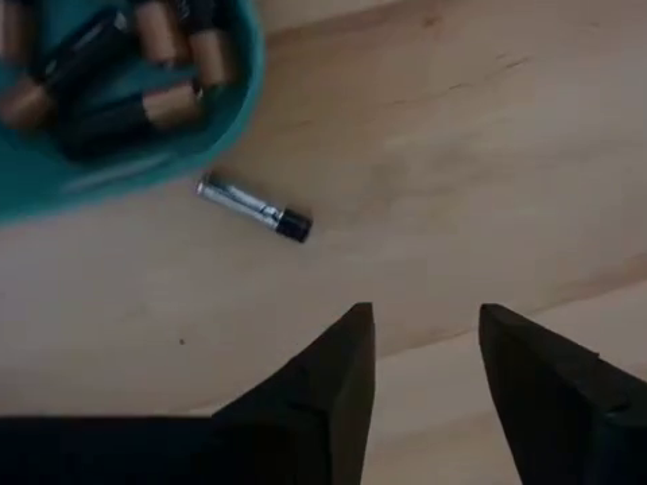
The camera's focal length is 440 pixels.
Operator: For the small battery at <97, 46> to reach the small teal plastic tray at <16, 181>, which vertical direction in the image does it need to move?
Robot: down
Operator: Right or left? Which way must the small teal plastic tray at <16, 181> be moved for it to appear horizontally centred in the photo?
Robot: right
Operator: Is the small battery over to the left of my hand? (yes/no)
Robot: yes
